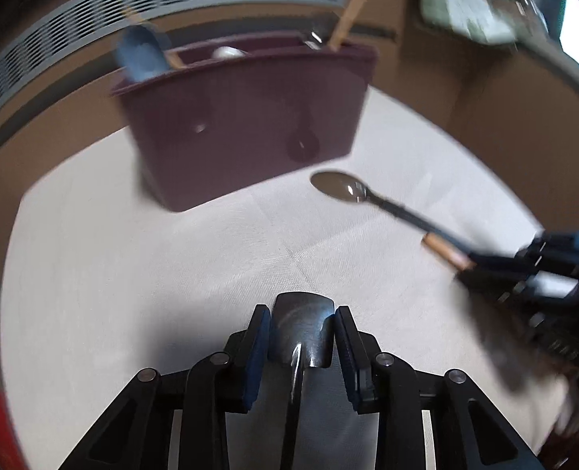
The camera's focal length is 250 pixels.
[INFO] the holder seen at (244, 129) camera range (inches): 5.9
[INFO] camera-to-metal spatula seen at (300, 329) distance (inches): 4.6
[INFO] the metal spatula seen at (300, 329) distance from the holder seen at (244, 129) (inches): 5.0
